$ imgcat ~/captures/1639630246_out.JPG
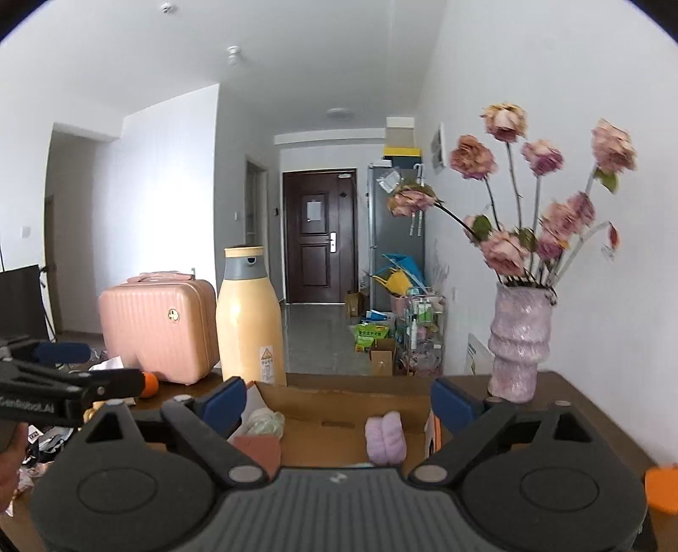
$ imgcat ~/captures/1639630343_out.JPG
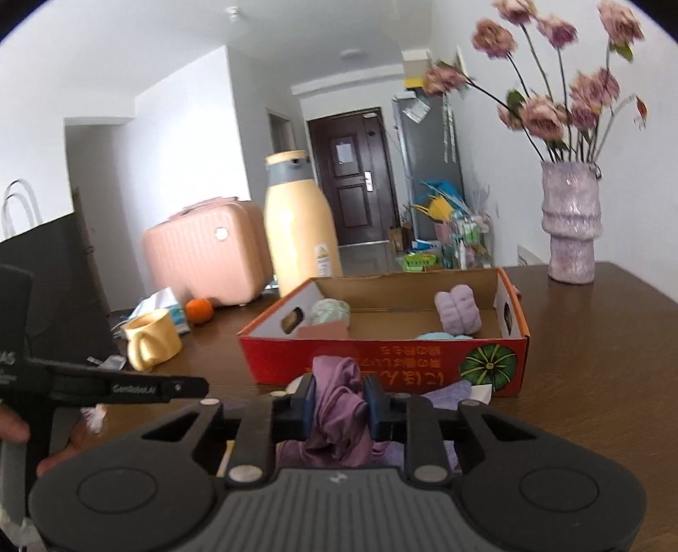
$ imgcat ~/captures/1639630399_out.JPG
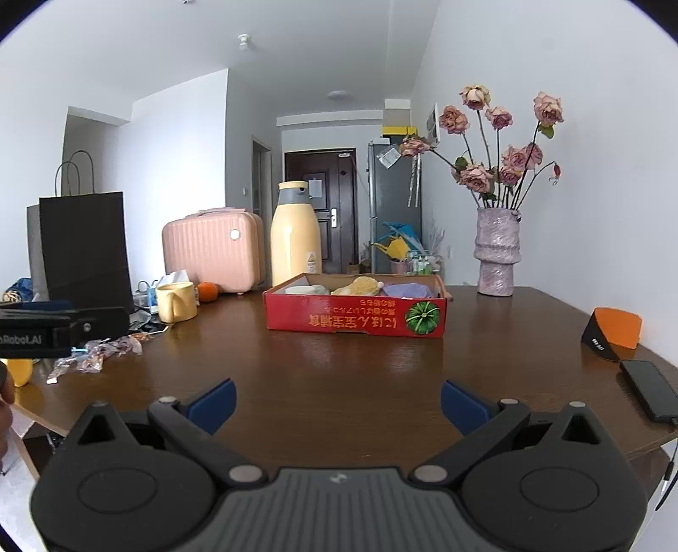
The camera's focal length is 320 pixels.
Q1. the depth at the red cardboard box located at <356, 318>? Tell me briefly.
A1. It's 1.8 feet away.

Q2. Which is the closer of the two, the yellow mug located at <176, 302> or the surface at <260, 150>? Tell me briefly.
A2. Should be the yellow mug located at <176, 302>.

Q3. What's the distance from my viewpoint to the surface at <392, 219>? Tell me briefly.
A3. I'd say 10.8 feet.

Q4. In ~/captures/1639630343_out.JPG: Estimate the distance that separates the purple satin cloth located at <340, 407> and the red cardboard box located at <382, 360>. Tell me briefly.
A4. They're about 0.7 feet apart.

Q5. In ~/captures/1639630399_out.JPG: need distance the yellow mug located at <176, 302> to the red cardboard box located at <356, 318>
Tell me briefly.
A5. Just about 1.3 feet.

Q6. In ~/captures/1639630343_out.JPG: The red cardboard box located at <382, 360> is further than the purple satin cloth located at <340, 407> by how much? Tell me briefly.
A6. It's 0.7 feet deeper.

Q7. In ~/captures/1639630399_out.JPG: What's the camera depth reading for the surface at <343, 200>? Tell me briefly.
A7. 16.2 feet, roughly.

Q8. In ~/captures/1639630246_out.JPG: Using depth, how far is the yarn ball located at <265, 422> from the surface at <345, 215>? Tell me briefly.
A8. It comes to 15.1 feet.

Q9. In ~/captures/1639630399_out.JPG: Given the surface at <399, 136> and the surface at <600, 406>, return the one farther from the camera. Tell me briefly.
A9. the surface at <399, 136>

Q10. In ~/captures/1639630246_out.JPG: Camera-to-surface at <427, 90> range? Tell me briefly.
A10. Around 7.2 feet.

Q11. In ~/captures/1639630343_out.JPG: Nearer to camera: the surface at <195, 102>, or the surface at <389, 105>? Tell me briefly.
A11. That would be the surface at <195, 102>.

